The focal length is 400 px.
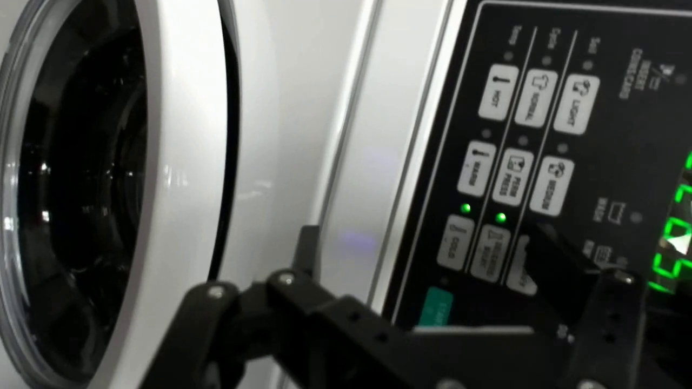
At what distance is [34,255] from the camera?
1.385ft

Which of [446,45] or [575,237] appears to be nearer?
[575,237]

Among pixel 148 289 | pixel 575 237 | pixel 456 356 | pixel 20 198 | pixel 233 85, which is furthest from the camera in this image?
pixel 20 198

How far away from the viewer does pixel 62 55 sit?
1.325 feet

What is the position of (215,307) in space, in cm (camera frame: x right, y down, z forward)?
(-3.4, 2.8, 10.1)

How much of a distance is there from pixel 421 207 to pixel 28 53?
17.70 inches

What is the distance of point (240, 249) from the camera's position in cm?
23.4

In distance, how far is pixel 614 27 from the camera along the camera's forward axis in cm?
14.7

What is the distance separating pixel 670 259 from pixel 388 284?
0.11m

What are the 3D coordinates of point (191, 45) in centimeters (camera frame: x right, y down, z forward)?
(-9.0, -8.7, 22.7)

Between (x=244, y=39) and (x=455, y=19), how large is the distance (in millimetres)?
131

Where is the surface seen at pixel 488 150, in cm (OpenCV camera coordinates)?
(5.8, -1.9, 16.5)

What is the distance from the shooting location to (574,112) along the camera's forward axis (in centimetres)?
15.3

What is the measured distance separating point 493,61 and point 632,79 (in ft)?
0.16

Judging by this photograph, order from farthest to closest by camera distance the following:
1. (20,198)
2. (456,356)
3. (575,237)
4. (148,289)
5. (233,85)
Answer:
1. (20,198)
2. (233,85)
3. (148,289)
4. (575,237)
5. (456,356)

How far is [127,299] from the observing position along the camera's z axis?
223 mm

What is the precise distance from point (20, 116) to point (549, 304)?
1.689 ft

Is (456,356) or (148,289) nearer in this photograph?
(456,356)

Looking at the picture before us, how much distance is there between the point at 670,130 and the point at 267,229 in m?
0.18

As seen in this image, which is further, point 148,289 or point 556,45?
point 148,289

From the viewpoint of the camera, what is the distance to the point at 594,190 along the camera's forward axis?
15.0 centimetres

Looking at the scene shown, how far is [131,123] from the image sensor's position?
0.43 meters

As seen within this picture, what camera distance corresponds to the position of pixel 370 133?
7.52 inches
